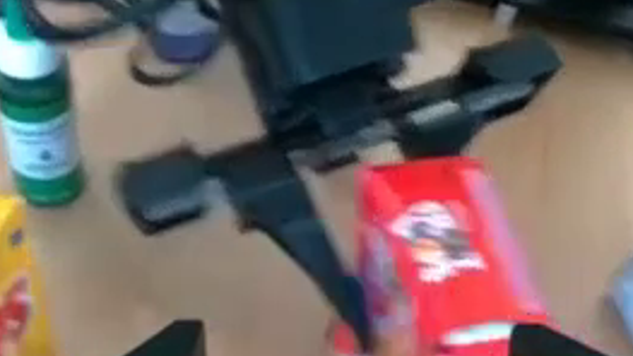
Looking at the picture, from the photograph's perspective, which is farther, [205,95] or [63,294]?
[205,95]

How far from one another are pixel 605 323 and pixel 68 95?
0.906ft

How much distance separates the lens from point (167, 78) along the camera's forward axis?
1.507 feet

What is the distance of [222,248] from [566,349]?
29.9cm

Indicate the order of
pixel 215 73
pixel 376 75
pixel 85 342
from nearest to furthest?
pixel 376 75, pixel 85 342, pixel 215 73

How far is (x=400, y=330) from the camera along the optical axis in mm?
240

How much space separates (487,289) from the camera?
227 millimetres

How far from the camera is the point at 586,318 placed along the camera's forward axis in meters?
0.384

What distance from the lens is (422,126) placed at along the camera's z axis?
30.6 cm

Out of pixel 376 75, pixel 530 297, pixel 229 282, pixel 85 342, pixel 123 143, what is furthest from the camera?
pixel 123 143

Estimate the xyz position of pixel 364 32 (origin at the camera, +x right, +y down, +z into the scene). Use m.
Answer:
(0.016, -0.049, 0.267)

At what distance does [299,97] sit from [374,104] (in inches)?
1.32

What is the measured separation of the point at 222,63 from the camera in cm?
47.4

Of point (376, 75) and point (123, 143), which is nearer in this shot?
point (376, 75)

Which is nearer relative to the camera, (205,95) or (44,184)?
(44,184)

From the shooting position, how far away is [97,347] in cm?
33.7

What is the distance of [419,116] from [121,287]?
0.158 m

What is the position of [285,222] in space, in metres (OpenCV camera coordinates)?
(-0.012, 0.017, 0.296)

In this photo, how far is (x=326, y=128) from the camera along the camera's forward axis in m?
0.306

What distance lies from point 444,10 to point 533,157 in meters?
0.138

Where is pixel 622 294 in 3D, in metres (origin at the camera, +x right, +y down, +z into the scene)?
(0.147, 0.056, 0.377)

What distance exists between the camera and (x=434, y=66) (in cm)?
50.0

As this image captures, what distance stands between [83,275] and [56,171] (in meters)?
0.051
